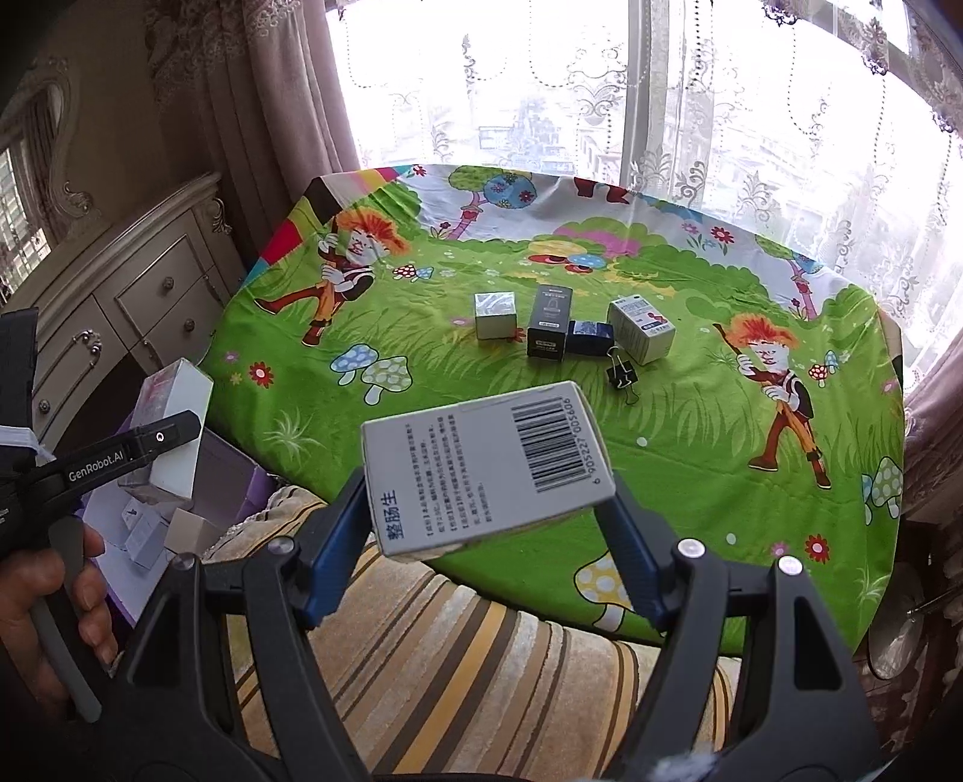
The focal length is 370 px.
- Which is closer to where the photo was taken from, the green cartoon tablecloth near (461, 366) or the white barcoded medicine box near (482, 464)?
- The white barcoded medicine box
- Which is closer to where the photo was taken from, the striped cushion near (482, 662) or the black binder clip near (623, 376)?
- The striped cushion
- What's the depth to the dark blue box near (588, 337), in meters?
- 0.365 meters
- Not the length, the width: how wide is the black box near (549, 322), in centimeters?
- 3.9 centimeters
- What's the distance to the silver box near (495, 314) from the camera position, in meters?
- 0.379 meters
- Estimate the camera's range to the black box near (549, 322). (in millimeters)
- 359 millimeters
